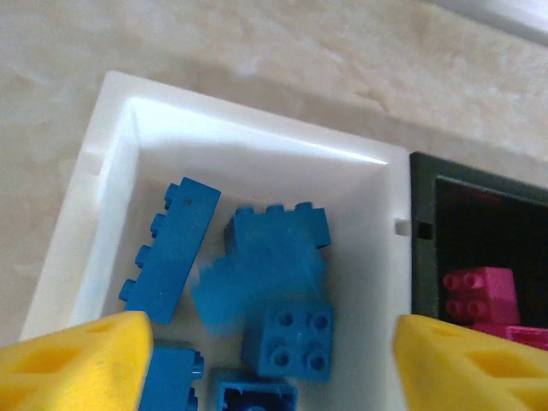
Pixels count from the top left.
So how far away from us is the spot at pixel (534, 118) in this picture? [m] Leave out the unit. 0.294
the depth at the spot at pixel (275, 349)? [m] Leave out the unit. 0.139
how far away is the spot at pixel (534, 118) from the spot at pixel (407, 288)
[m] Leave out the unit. 0.274
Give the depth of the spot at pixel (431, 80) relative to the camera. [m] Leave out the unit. 0.270
